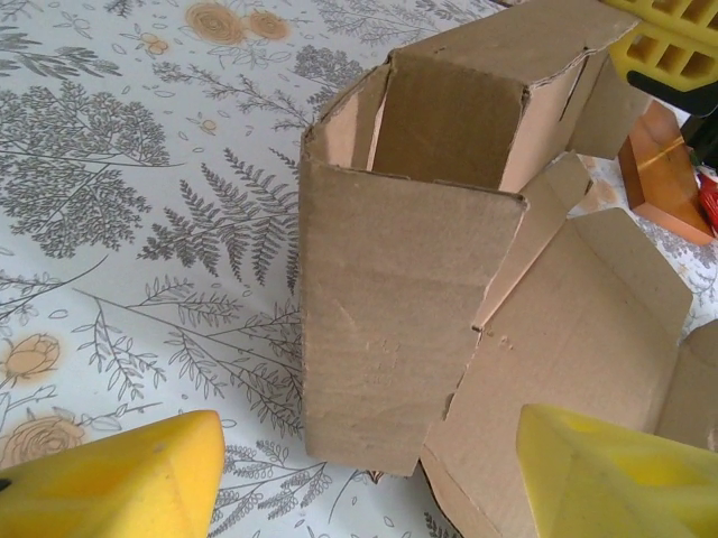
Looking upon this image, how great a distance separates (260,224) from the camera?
26.3 cm

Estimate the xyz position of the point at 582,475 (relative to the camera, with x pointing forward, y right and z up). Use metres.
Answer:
(0.069, 0.035, -0.033)

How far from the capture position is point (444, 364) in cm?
13.5

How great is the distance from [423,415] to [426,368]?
0.098 feet

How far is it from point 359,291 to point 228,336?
133 mm

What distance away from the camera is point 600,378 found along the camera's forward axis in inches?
13.02

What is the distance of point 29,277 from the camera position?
0.20 metres

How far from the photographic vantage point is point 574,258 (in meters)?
0.38

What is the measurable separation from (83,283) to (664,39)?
0.29 metres

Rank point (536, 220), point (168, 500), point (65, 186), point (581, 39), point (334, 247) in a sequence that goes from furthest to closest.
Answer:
point (536, 220) > point (65, 186) > point (581, 39) > point (334, 247) > point (168, 500)

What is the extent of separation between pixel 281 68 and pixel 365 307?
0.864ft

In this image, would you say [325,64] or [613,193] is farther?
[613,193]

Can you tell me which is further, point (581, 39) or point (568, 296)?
point (568, 296)

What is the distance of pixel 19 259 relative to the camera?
0.20 meters

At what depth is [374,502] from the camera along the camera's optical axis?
0.23 metres

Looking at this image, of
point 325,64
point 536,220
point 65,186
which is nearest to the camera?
point 65,186

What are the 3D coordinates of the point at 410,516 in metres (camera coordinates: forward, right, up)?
(0.232, 0.025, -0.132)

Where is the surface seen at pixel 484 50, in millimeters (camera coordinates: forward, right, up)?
(128, 36, 64)

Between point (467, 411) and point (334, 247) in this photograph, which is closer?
point (334, 247)

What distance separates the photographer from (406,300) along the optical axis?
0.12m

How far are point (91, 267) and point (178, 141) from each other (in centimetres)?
9.3

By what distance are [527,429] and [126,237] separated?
0.21 metres

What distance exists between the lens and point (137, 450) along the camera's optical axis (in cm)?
7.2
